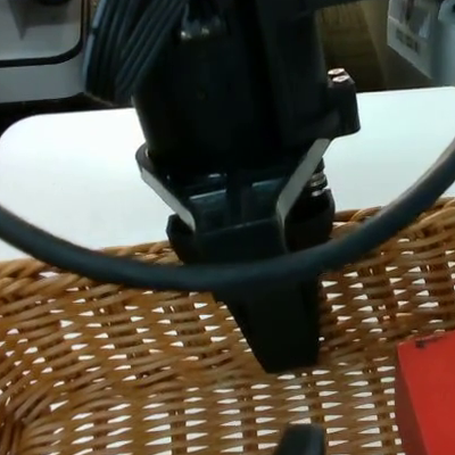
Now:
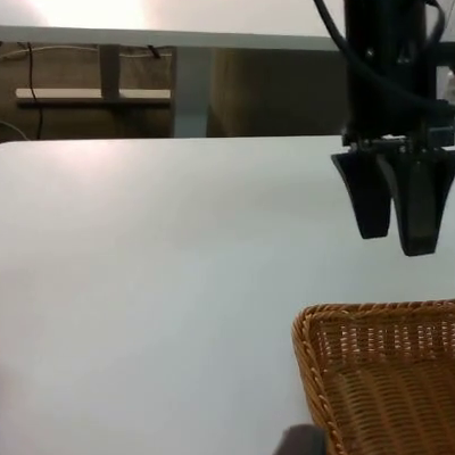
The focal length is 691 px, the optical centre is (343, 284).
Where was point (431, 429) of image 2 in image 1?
out of view
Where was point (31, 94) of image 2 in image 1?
out of view
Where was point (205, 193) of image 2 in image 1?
hidden
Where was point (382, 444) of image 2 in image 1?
out of view
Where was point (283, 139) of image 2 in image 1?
[366, 93]
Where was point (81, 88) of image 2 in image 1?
out of view
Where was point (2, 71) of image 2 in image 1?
out of view
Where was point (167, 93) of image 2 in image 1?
out of view
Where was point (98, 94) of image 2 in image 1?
out of view
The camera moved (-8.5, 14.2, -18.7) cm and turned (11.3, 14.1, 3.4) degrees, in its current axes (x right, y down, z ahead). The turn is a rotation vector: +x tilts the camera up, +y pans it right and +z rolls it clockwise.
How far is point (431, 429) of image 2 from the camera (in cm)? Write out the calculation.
In image 1: out of view, so can't triangulate
Depth by eye: about 59.3 cm
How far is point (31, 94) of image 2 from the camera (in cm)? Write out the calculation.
In image 1: out of view, so can't triangulate
Depth by eye: about 227.8 cm
